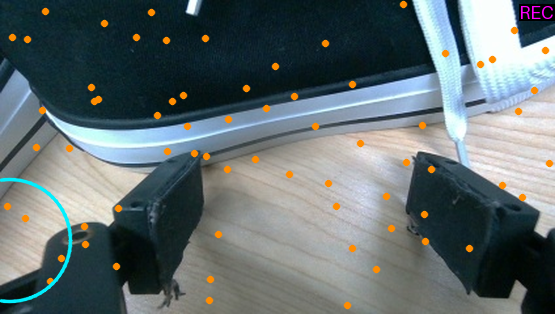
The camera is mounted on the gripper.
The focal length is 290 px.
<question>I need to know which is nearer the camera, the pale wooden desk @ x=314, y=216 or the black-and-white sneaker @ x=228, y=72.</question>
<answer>the black-and-white sneaker</answer>
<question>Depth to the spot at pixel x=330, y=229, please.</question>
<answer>roughly 10.2 centimetres</answer>
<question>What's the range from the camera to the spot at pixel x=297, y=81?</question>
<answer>roughly 8.6 centimetres</answer>
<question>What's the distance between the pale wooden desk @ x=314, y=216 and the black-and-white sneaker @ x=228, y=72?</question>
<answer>roughly 5.8 centimetres</answer>
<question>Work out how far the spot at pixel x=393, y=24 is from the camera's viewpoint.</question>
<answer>roughly 8.7 centimetres</answer>
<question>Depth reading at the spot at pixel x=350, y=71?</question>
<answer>roughly 8.9 centimetres</answer>
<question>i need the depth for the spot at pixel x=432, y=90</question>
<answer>roughly 9.8 centimetres</answer>
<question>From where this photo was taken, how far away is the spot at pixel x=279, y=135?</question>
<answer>roughly 10.6 centimetres</answer>
